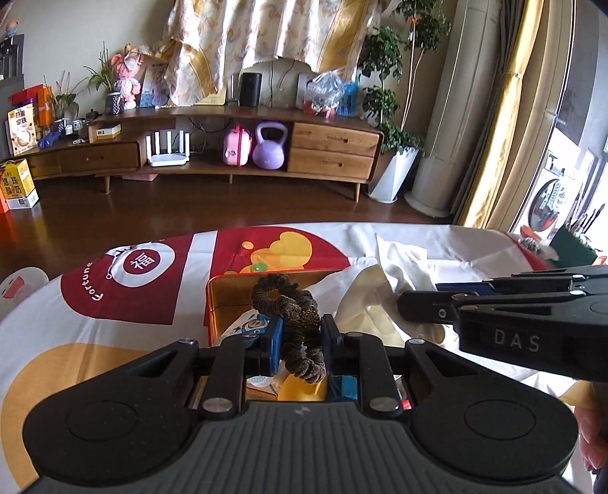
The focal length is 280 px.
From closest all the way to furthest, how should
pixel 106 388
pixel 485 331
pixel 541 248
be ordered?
pixel 106 388 → pixel 485 331 → pixel 541 248

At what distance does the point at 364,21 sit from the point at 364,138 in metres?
0.75

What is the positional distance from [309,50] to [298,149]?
589 millimetres

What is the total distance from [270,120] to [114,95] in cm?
93.5

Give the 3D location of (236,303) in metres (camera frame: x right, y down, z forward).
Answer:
(-0.078, 0.062, 0.336)

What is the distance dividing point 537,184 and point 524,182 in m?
0.17

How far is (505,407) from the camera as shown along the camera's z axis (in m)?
0.05

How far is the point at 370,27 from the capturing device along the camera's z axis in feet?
4.03

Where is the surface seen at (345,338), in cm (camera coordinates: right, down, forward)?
(1.7, 3.2, 10.2)

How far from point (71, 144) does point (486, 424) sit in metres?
1.89

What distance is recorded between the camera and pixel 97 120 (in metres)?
1.15

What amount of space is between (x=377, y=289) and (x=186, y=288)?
276 millimetres

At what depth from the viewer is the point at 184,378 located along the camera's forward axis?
0.07 meters

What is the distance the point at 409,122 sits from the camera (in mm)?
1612

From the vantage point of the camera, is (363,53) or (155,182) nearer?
(363,53)

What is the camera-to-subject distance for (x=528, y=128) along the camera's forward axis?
1179 millimetres

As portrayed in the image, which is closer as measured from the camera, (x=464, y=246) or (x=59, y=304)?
(x=59, y=304)

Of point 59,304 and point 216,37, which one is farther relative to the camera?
point 216,37

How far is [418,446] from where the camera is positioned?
44 mm

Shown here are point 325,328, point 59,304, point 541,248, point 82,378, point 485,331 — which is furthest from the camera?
point 541,248

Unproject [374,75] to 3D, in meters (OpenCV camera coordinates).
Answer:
(0.452, -1.081, 1.451)

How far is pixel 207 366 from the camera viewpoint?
0.09 m

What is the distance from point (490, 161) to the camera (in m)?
1.34
